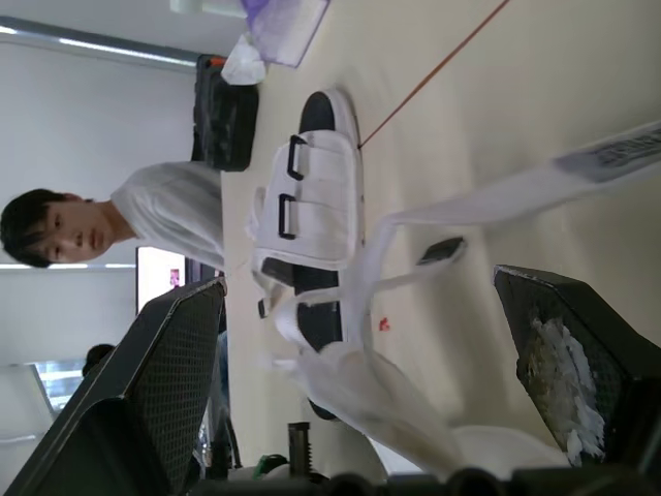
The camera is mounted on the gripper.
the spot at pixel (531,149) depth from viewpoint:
164 mm
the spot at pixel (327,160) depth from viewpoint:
297 mm
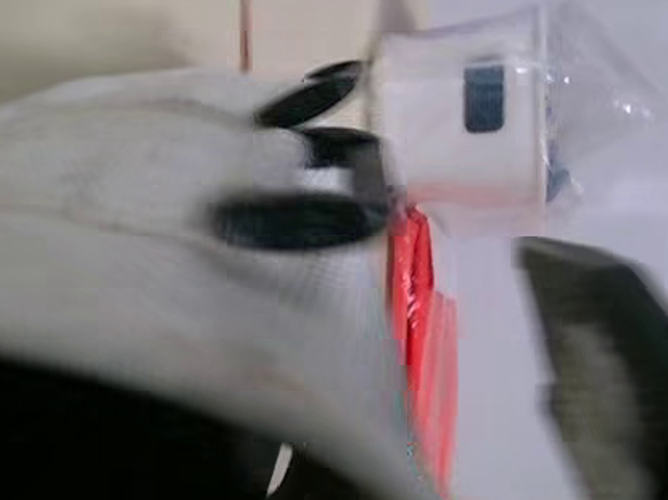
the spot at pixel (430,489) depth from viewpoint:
75 mm
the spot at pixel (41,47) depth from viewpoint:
118 mm
